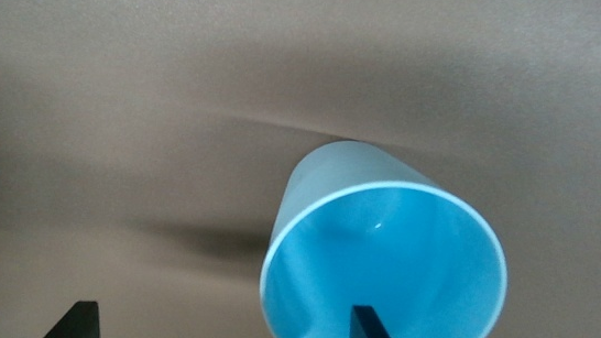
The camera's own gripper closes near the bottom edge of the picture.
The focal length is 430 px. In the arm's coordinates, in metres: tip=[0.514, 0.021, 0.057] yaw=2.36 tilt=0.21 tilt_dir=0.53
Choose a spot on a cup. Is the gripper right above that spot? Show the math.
Cup: at (367, 233)
Spot straight below the gripper: (239, 247)
Gap right in the picture: about 0.065 m
Gap up in the picture: about 0.011 m
Picture right, in the arm's axes = (cos(yaw), sin(yaw)) = (cos(2.36), sin(2.36)) = (-0.710, 0.704)
Picture up, in the arm's axes = (-sin(yaw), cos(yaw)) = (-0.704, -0.710)
Move = gap right * picture right + gap up * picture up = 0.065 * (-0.710, 0.704) + 0.011 * (-0.704, -0.710) = (-0.054, 0.038) m
Goal = tip + move = (0.514, 0.021) + (-0.054, 0.038) = (0.460, 0.059) m
Distance to move = sqrt((-0.054)^2 + 0.038^2) = 0.066 m
Lined up (within 0.02 m)? 0.066 >= 0.02, so no
